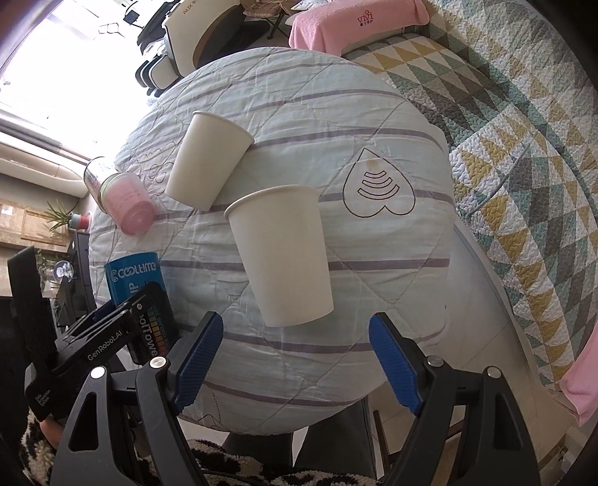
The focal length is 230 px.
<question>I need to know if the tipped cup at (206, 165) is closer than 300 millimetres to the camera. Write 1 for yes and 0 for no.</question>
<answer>1</answer>
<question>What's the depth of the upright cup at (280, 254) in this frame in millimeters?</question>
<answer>It's roughly 147 millimetres from the lens.</answer>
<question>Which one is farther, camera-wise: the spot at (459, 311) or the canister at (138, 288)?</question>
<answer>The spot at (459, 311) is farther.</answer>
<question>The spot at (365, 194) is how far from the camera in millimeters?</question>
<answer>Depth: 188 millimetres.</answer>
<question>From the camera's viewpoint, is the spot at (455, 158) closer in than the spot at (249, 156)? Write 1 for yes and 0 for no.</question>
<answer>0</answer>
